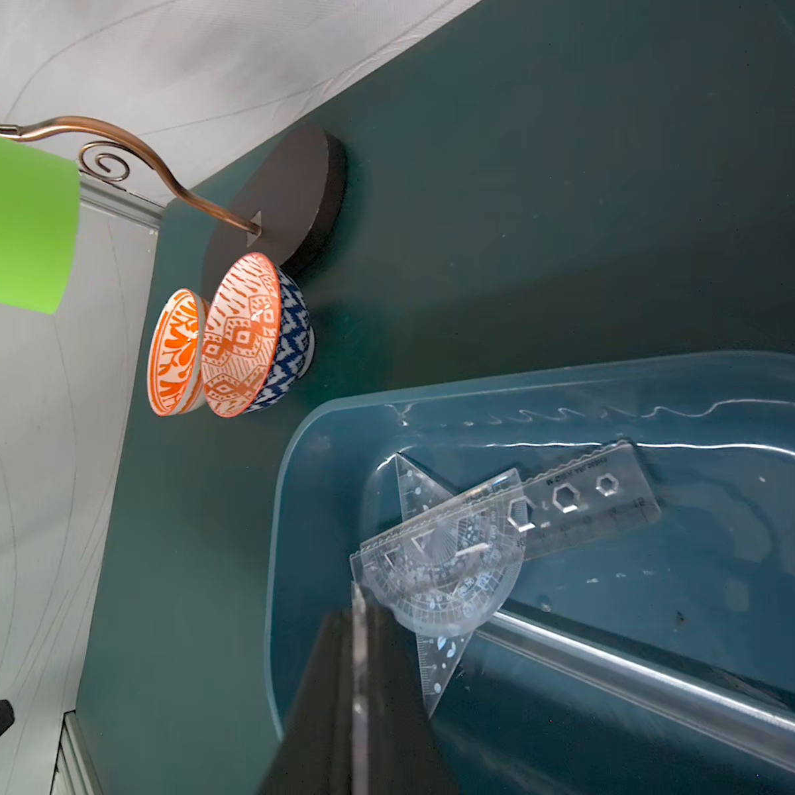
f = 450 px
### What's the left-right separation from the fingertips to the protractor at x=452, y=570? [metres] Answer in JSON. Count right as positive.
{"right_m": 0.054}

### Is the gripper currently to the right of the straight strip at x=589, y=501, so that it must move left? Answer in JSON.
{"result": false}

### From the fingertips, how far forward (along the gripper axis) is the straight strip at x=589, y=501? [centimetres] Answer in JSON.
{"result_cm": 9.1}

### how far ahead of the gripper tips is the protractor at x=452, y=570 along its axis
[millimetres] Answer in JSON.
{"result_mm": 105}

